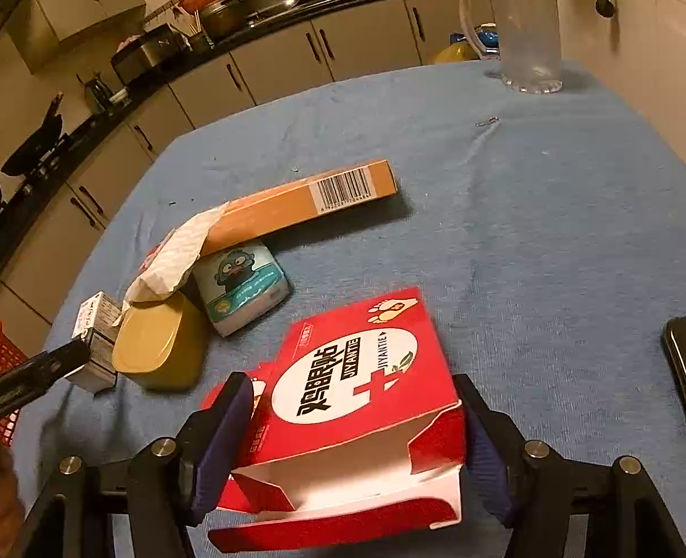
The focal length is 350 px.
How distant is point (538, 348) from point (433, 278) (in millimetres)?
75

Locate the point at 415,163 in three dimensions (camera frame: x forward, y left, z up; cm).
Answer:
(28.0, -6.2, 9.9)

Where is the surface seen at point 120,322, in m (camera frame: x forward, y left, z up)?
(0.251, 0.191, -0.036)

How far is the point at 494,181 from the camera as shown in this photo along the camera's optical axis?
239mm

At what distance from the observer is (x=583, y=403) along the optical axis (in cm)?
12.9

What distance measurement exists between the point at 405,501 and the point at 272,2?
2057mm

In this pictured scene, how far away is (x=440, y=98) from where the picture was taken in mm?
349

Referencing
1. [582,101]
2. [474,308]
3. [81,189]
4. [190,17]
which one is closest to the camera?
[474,308]

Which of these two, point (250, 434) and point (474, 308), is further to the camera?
point (474, 308)

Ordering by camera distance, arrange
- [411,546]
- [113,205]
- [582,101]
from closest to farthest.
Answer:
1. [411,546]
2. [582,101]
3. [113,205]

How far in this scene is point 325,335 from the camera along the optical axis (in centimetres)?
14.9

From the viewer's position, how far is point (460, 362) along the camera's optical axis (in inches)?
6.51

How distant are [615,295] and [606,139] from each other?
0.186 metres

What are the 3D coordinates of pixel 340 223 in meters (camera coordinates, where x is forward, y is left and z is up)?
(0.259, 0.002, 0.042)

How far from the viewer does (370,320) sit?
148 mm

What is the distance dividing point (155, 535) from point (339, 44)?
1.459m

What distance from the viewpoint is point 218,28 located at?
1255 millimetres

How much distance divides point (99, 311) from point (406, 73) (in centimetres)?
47.4

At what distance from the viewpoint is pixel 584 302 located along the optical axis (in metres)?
0.160

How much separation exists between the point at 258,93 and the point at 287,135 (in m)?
1.169

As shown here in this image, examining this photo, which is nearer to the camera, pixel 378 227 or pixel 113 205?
pixel 378 227

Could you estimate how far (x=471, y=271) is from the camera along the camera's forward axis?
0.197 m

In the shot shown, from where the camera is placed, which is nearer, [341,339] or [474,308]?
[341,339]
